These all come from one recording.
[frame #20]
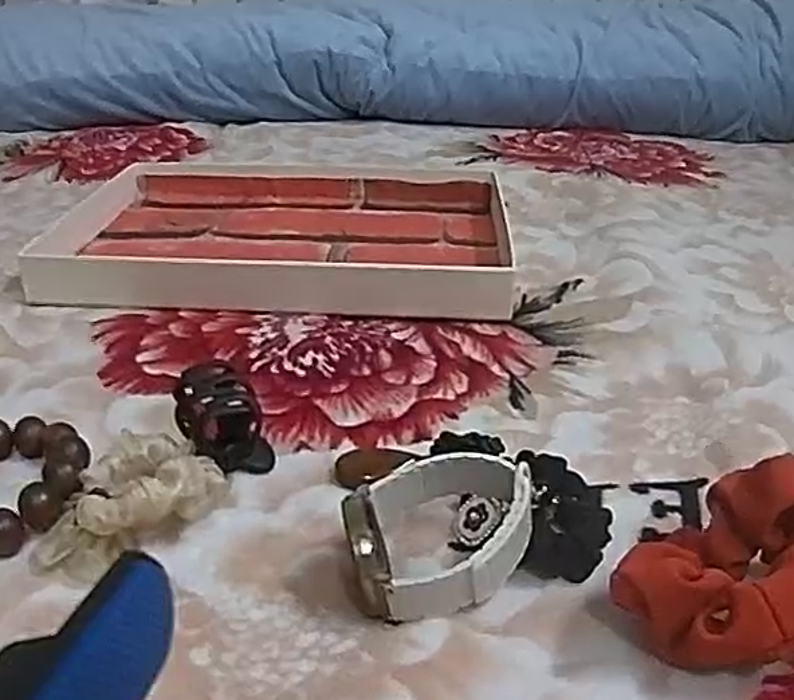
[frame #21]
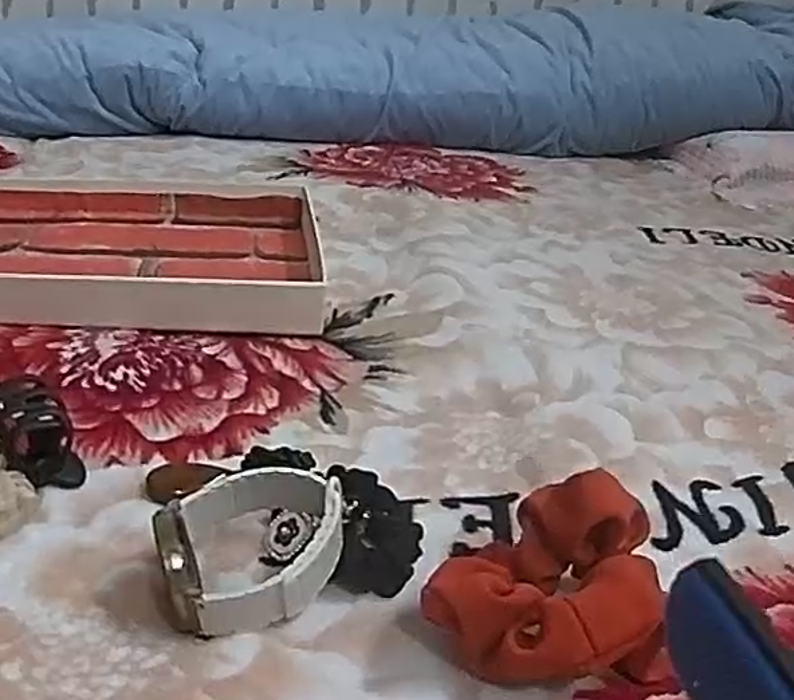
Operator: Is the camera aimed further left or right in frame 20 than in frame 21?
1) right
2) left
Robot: 2
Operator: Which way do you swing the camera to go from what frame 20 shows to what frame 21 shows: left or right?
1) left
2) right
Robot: 2
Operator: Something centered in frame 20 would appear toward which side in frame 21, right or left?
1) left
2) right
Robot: 1
